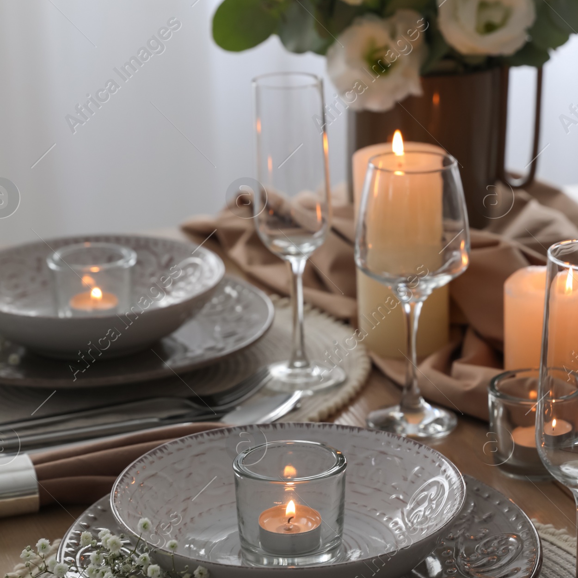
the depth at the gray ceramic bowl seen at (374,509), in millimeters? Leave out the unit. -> 998
